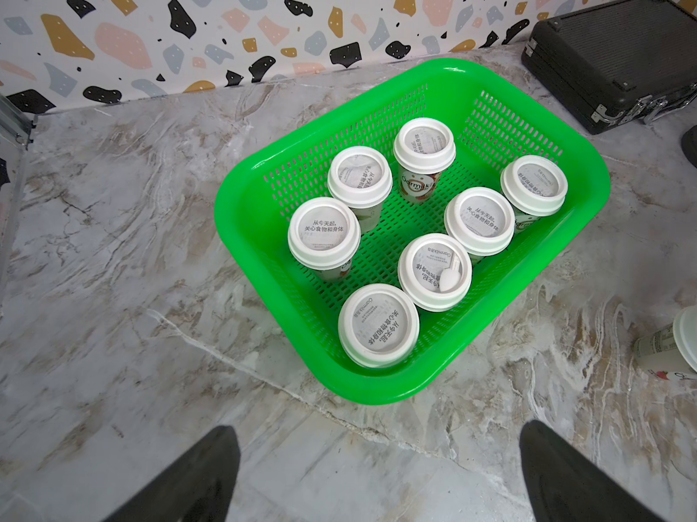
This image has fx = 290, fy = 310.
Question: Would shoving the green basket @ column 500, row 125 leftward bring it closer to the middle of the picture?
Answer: Yes.

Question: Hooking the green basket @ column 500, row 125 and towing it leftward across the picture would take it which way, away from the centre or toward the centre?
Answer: Toward the centre.

